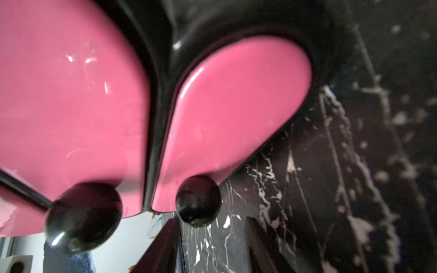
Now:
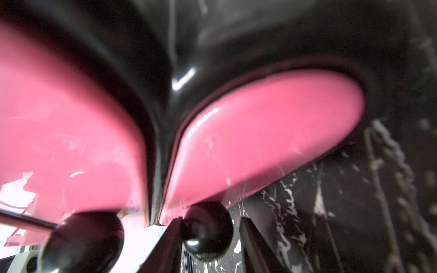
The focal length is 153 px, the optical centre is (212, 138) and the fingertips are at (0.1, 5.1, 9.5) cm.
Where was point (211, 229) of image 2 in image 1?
[201, 198]
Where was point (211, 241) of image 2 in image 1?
[202, 209]
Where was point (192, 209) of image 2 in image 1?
[184, 183]
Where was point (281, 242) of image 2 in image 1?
[263, 204]
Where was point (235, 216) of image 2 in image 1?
[224, 195]
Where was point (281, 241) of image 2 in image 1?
[263, 204]
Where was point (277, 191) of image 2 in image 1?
[258, 162]
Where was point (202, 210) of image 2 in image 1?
[194, 181]
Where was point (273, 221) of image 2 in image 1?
[255, 189]
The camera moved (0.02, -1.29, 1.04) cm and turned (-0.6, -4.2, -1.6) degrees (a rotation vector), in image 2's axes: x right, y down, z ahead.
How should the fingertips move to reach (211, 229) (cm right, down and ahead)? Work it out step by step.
Same point in image 1: (201, 198)
Lens distortion: small
With the camera's turn undone = (201, 198) rotated by (0.6, 4.2, 1.6) degrees = (211, 196)
Disparity in y = 196 - 229 = -33 px
Pixels from centre = 196 - 138 = 58 px
Depth = (focal length * move down - pixels from centre * move ahead) / disparity = (153 * (-1.29) - 58 * 1.04) / (-33) = (-197.37 - 60.32) / (-33) = -257.69 / (-33) = 7.8 cm
Right of the camera ≈ 0.0 cm
Down from the camera ≈ 4.3 cm
From the fingertips = (right, down, depth) - fingertips = (0.0, 4.3, 7.8) - (0.1, 5.1, 9.5) = (-0.1, -0.8, -1.7) cm
Between the fingers? maybe
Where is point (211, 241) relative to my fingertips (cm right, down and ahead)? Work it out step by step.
Same point in image 1: (202, 209)
Lens distortion: small
With the camera's turn undone = (202, 209) rotated by (0.6, 4.2, 1.6) degrees = (211, 207)
Disparity in y = 207 - 241 = -34 px
Pixels from centre = 207 - 138 = 69 px
Depth = (focal length * move down - pixels from centre * move ahead) / disparity = (153 * (-1.29) - 69 * 1.04) / (-34) = (-197.37 - 71.76) / (-34) = -269.13 / (-34) = 7.9 cm
Right of the camera ≈ 0.0 cm
Down from the camera ≈ 5.0 cm
From the fingertips = (right, down, depth) - fingertips = (0.0, 5.0, 7.9) - (0.1, 5.1, 9.5) = (-0.1, -0.1, -1.6) cm
Between the fingers? yes
